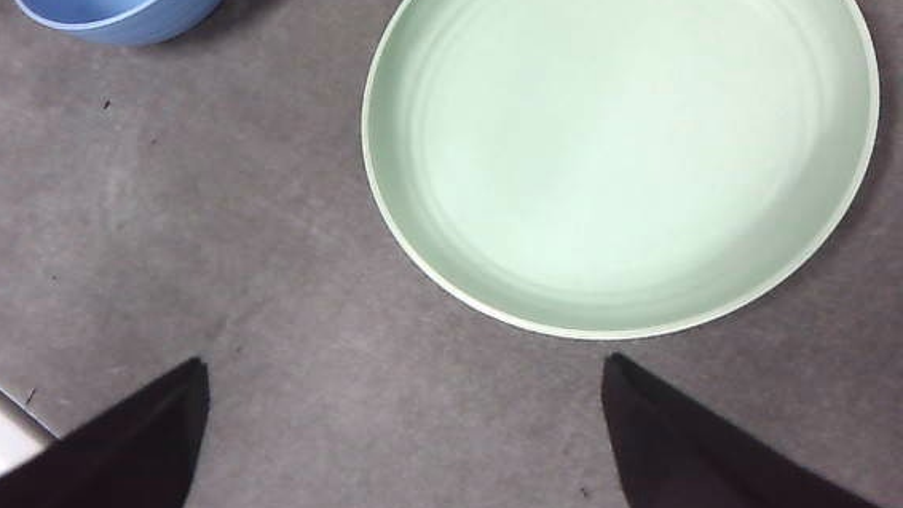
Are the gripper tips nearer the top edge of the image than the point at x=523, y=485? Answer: Yes.
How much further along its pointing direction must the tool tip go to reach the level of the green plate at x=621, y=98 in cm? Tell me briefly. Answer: 20.8 cm more.
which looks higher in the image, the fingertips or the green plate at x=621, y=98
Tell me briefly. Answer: In the image, the green plate at x=621, y=98 appears higher than the fingertips.
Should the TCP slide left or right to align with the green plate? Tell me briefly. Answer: Going by the photo, right.
